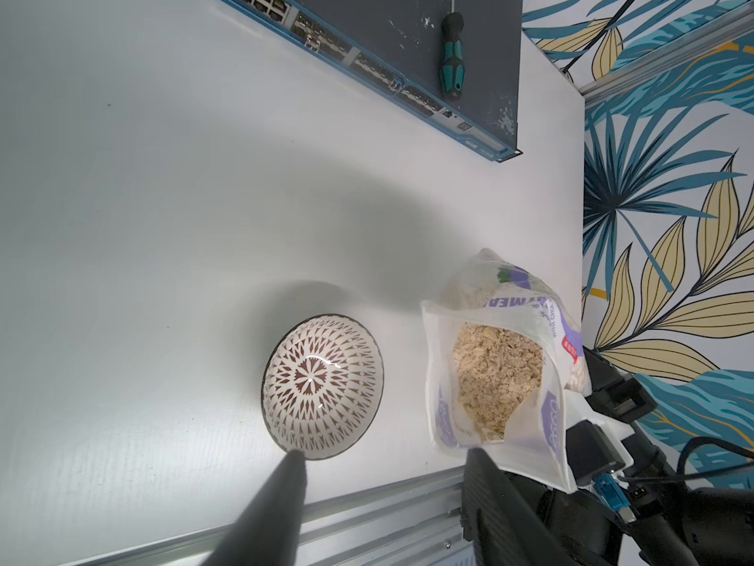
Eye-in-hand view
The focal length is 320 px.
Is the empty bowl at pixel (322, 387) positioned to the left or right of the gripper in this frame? Left.
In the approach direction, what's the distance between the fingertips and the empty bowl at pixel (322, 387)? About 17.4 centimetres.
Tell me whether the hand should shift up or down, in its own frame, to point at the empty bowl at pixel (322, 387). Down.
